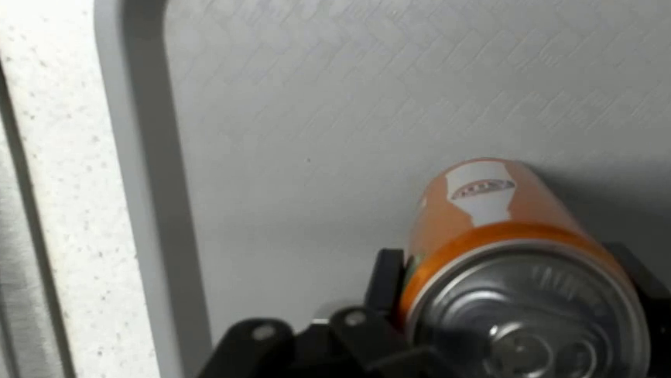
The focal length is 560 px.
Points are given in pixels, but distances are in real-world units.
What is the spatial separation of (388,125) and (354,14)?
1.74 inches

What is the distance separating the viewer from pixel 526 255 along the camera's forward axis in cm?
12.6

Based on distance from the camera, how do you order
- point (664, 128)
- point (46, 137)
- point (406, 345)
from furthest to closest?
point (46, 137), point (664, 128), point (406, 345)

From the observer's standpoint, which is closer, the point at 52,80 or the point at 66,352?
the point at 52,80

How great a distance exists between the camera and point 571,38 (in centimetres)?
20.4

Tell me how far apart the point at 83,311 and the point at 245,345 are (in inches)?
7.87

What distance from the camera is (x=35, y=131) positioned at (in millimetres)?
266

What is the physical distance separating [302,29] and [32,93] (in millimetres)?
124

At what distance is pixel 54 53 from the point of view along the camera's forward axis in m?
0.254

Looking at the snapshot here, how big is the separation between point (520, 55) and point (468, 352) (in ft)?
0.409

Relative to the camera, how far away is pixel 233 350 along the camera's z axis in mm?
113

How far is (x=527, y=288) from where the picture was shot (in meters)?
0.126

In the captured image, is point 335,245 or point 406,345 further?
point 335,245

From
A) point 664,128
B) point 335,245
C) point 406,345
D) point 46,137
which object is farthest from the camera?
point 46,137

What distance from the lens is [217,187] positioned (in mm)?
249

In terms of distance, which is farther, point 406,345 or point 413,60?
point 413,60

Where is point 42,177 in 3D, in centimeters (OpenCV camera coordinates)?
(-13.1, -0.5, 27.1)

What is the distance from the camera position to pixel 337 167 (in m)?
0.236

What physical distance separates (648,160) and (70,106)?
0.241 meters

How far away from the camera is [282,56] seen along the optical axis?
23.0 cm

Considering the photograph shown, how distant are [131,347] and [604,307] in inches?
9.08

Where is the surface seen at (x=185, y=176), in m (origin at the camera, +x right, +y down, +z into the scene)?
(-0.063, -0.005, 0.251)

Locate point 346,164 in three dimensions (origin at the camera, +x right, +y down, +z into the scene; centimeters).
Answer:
(0.5, -1.0, 23.5)
